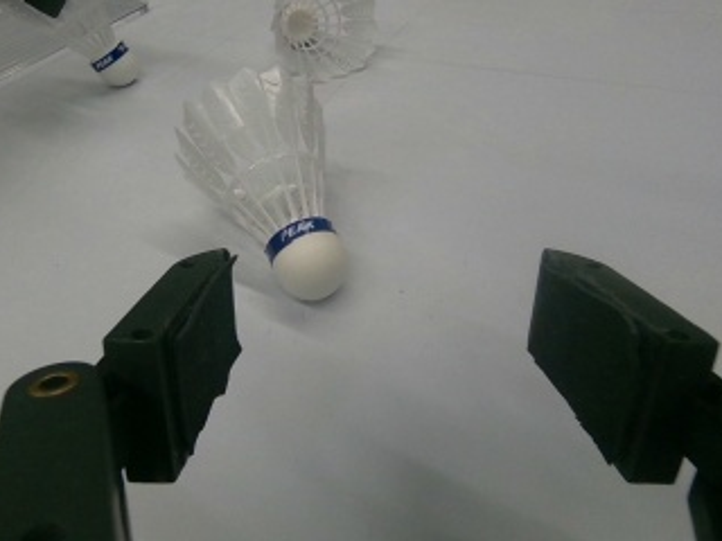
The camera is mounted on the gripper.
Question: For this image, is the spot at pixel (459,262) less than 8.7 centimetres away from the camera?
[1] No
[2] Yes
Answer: 1

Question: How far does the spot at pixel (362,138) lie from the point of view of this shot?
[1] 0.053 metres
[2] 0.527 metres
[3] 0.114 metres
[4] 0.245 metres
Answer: 4

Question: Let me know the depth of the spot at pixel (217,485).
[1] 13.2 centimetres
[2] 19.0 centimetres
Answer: 1

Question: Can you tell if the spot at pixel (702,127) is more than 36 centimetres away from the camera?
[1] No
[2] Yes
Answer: 1

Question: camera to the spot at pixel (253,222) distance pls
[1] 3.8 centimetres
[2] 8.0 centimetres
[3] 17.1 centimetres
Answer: 3

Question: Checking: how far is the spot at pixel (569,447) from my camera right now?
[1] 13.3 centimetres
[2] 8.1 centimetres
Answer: 1

